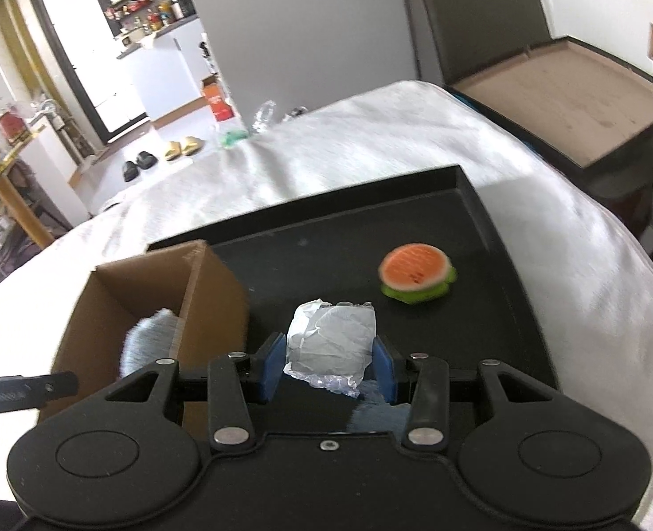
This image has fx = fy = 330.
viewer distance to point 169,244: 376 mm
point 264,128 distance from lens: 1264 mm
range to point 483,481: 42 mm
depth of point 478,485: 41 mm
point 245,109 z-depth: 1283 mm
